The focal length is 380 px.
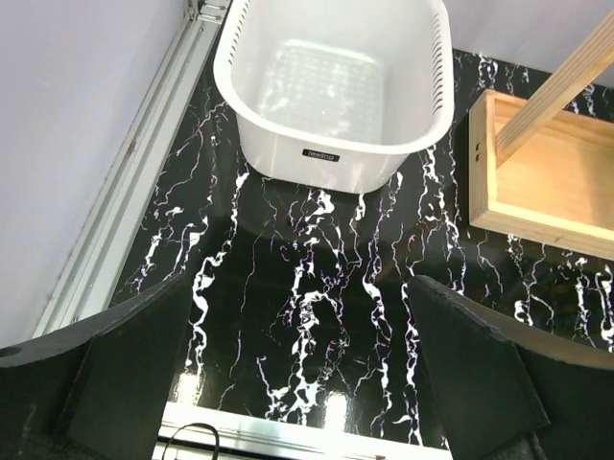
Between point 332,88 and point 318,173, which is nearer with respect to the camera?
point 318,173

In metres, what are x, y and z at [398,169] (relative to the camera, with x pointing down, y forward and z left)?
(-0.102, 0.590, -0.143)

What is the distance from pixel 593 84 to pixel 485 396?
92.0 centimetres

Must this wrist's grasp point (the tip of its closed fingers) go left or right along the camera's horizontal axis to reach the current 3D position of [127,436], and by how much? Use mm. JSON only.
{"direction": "left", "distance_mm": 44}

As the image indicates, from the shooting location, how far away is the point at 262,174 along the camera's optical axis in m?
0.550

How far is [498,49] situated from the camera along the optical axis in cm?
72.4

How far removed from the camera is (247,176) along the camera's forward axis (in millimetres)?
545

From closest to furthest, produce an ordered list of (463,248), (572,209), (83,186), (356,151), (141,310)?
1. (141,310)
2. (356,151)
3. (83,186)
4. (463,248)
5. (572,209)

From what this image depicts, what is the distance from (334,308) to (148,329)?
0.393 m

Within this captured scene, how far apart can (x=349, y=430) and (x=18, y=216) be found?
0.432 m

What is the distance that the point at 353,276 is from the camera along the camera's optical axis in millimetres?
506

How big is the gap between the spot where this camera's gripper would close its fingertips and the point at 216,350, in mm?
334

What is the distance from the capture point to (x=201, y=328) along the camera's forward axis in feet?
1.476

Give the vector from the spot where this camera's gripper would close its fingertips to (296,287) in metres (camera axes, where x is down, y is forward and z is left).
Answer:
(0.052, 0.339, 0.013)

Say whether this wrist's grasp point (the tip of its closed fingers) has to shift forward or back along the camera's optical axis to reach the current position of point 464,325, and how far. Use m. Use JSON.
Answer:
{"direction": "back", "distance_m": 0.050}

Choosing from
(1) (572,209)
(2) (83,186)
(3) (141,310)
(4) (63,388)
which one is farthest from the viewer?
(1) (572,209)

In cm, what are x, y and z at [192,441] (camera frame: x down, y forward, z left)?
(22.6, 40.2, 12.6)

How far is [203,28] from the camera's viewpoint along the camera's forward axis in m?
0.688

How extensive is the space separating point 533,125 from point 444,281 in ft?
0.784

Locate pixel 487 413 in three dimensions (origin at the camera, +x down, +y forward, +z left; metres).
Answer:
(0.042, 0.087, -0.042)

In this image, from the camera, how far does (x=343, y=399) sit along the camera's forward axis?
1.445 feet

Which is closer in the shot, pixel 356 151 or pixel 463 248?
pixel 356 151

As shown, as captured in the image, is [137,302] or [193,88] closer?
[137,302]

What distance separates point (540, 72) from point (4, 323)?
967 mm

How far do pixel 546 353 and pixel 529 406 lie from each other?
11mm

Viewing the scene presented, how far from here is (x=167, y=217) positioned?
502 millimetres

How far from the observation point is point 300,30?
0.639m
